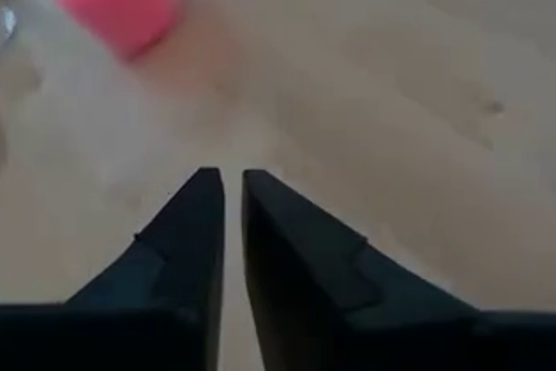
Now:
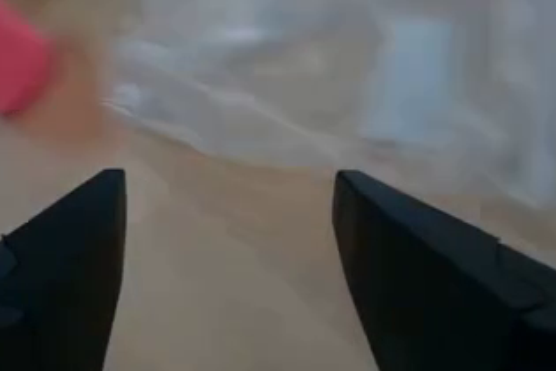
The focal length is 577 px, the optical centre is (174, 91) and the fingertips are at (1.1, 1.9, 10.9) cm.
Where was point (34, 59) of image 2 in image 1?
[163, 13]
